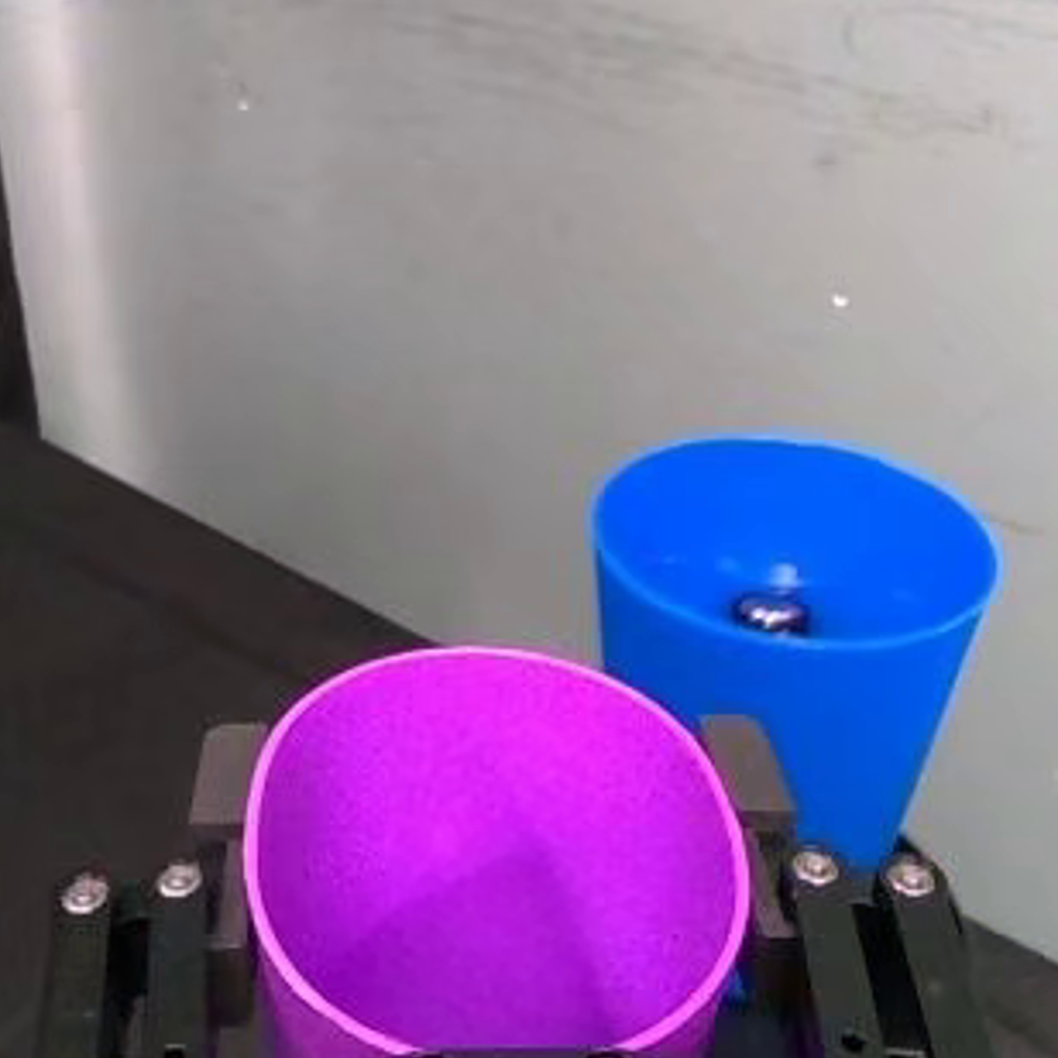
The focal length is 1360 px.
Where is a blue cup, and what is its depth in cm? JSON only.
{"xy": [833, 544], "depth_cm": 24.4}
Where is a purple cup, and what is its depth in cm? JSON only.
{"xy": [496, 853], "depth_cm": 17.0}
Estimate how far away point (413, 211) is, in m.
0.815
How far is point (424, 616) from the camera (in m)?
0.937
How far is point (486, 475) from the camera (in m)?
0.851
